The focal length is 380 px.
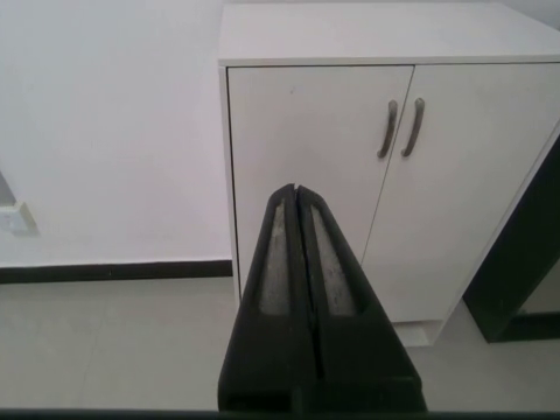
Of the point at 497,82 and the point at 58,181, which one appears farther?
the point at 58,181

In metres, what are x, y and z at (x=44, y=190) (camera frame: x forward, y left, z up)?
(0.862, 0.542, 0.044)

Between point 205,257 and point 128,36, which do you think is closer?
point 128,36

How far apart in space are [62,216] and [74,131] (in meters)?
0.254

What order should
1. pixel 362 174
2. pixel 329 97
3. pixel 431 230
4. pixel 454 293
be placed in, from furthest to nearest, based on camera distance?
pixel 454 293 > pixel 431 230 > pixel 362 174 > pixel 329 97

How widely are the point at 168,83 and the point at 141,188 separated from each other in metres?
0.270

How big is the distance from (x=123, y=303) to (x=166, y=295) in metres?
0.116

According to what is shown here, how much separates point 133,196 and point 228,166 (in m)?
0.461

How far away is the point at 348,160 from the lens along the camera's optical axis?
0.558m

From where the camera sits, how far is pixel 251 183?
55.9 centimetres

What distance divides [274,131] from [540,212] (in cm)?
61.1

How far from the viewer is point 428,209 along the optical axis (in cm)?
64.7

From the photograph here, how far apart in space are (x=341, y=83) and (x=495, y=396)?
85.0cm

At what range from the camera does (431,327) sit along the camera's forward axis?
94.8 cm

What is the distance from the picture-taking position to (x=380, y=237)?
2.240ft

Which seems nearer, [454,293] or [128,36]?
[128,36]

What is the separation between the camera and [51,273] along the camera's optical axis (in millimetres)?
1035

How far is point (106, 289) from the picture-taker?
1.057 meters

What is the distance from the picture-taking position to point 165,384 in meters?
0.882

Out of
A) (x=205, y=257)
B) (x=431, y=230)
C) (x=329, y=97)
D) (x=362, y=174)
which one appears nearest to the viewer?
(x=329, y=97)

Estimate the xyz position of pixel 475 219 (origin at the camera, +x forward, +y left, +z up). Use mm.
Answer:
(676, -336, -17)

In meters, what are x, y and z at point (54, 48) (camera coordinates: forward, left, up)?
(0.666, 0.400, 0.286)

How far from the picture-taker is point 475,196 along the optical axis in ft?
2.090
